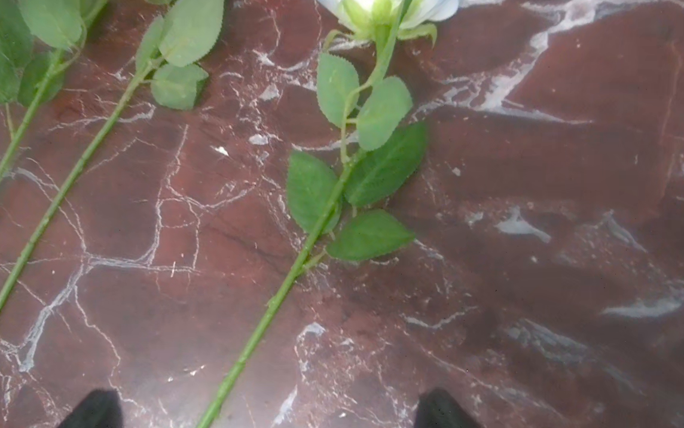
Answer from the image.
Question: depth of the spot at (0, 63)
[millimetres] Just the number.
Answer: 233

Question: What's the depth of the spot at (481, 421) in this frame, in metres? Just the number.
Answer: 0.227

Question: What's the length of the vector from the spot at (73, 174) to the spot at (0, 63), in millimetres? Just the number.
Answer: 86

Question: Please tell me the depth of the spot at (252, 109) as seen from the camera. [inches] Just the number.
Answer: 10.5

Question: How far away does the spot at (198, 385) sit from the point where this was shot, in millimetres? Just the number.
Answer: 237

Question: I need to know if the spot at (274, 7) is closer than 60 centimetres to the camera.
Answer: Yes

